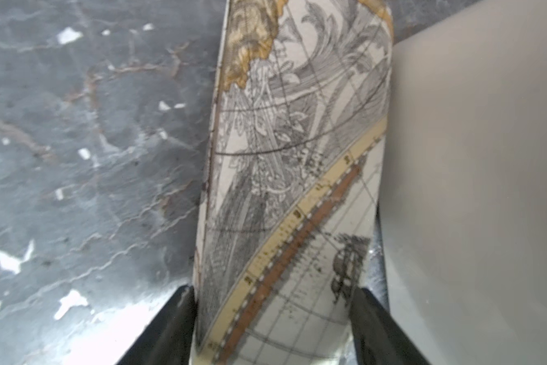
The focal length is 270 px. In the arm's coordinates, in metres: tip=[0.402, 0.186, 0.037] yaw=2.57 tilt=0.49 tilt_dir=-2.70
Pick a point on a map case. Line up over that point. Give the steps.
Map case: pixel (298, 135)
Going straight down, the gripper lands at: (278, 299)
Gap right in the image ≈ 0.003 m
Gap up in the image ≈ 0.053 m
Image right, in the arm's axes = (cos(yaw), sin(yaw)) = (cos(2.57), sin(2.57)) = (-0.841, 0.541)
Image up, in the arm's axes = (-sin(yaw), cos(yaw)) = (-0.541, -0.841)
Move = gap right × image right + gap up × image up = 0.003 × (-0.841, 0.541) + 0.053 × (-0.541, -0.841) = (-0.031, -0.043) m
Target = tip + move = (0.402, 0.186) + (-0.031, -0.043) = (0.371, 0.143) m
Distance to move = √((-0.031)² + (-0.043)²) = 0.053 m
Lined up before the move (within 0.02 m)? 0.053 ≥ 0.02, so no
